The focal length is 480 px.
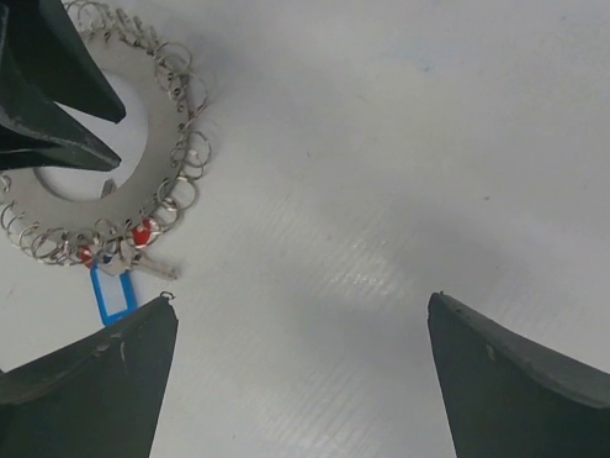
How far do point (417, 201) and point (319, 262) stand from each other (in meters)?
0.062

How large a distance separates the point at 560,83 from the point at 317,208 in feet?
0.463

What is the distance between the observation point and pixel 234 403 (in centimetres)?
26.6

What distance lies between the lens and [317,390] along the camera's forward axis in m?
0.257

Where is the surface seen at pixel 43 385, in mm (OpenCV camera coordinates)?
(-44, 26, 79)

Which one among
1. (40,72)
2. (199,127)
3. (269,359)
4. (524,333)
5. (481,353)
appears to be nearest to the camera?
(481,353)

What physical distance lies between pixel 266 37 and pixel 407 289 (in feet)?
0.548

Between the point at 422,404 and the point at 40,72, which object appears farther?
the point at 422,404

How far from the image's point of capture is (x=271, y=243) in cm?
27.2

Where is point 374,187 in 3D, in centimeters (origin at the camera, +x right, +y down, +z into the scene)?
(3.8, -2.3, 26.4)

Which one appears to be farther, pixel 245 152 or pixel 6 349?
pixel 6 349

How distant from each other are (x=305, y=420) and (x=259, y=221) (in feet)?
0.370

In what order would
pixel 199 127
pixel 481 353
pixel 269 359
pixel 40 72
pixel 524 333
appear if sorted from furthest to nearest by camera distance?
pixel 199 127 > pixel 269 359 > pixel 524 333 > pixel 40 72 > pixel 481 353

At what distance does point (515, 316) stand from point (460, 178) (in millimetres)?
76

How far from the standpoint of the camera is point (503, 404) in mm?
93

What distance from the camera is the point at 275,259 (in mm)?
271

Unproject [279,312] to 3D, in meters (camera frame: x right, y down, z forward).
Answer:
(-0.014, 0.047, 0.267)

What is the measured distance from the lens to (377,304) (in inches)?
10.07

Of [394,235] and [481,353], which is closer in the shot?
[481,353]

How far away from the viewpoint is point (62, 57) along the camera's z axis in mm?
191

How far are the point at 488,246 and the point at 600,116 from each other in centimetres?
8.5

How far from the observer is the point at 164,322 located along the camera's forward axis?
0.440 feet

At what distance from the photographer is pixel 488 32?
26.0 cm
